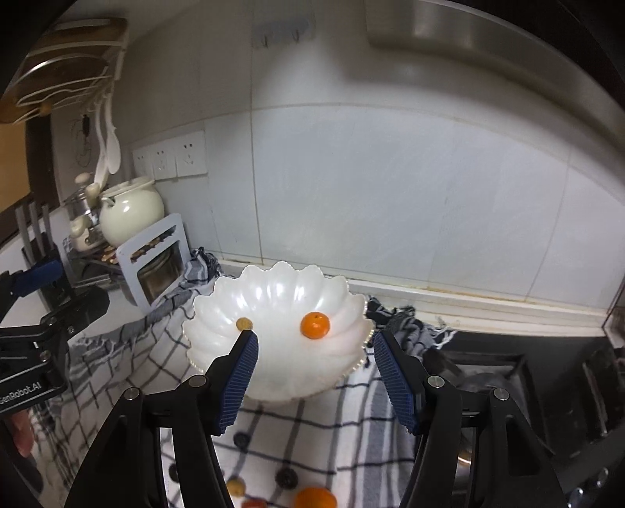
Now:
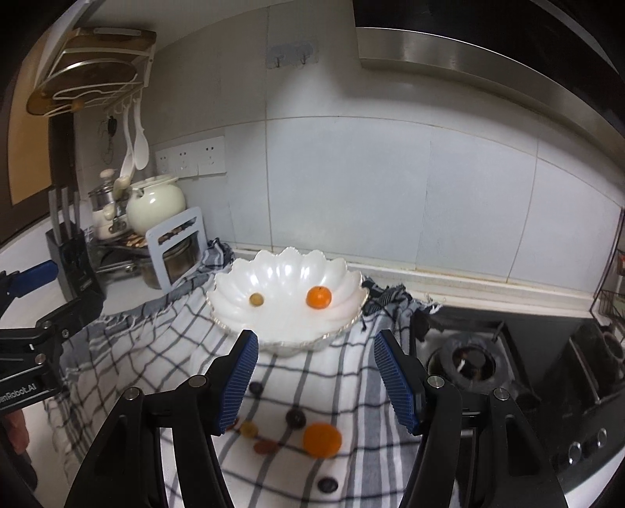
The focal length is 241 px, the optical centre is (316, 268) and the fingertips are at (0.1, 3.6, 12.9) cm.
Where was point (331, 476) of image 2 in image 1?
out of view
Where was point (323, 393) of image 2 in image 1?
[318, 447]
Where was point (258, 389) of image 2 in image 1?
[244, 441]
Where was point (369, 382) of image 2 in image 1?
[371, 436]
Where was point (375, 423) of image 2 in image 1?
[375, 484]
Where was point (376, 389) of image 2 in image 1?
[379, 443]
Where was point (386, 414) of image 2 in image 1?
[388, 475]
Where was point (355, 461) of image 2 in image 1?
out of view
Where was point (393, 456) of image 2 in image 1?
out of view
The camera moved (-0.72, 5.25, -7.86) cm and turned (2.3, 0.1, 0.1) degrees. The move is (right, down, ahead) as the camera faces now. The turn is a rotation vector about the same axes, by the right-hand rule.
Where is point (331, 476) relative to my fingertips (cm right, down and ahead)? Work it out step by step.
Same point in image 1: out of view, so can't triangulate
Depth ~ 19.6 cm
Right of the camera ~ 1.7 cm
Down from the camera ~ 23.3 cm
From the fingertips = (right, down, depth) - fingertips = (1.7, 23.3, 19.6) - (0.1, 3.6, 12.9) = (1.6, 19.7, 6.7) cm
Between the fingers? no
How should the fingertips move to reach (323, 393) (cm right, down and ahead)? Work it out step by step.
Same point in image 1: (318, 447)
Lens distortion: too large to triangulate
Depth ~ 30.2 cm
Right of the camera ~ 1.0 cm
Down from the camera ~ 17.3 cm
From the fingertips = (right, down, depth) - fingertips = (1.0, 17.3, 30.2) - (0.1, 3.6, 12.9) = (0.9, 13.7, 17.3) cm
Between the fingers? no
